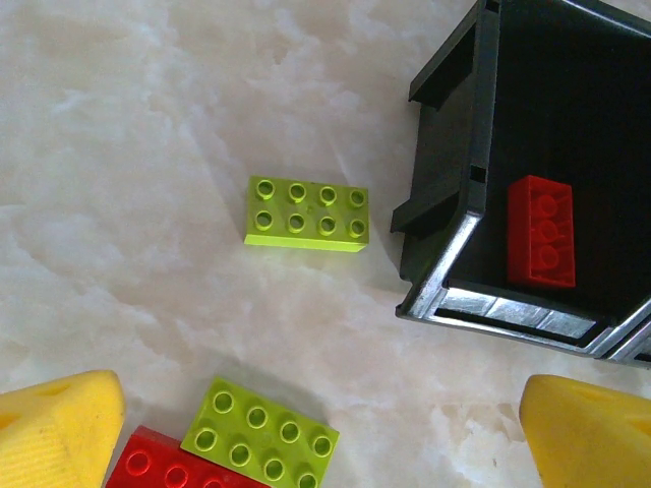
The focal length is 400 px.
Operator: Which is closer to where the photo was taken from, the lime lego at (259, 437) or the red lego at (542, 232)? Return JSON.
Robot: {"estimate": "lime lego"}
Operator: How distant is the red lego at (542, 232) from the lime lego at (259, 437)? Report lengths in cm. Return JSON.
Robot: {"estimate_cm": 19.4}
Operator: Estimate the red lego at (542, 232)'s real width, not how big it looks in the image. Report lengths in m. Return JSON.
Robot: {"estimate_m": 0.038}
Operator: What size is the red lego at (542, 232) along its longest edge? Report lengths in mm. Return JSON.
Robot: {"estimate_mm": 67}
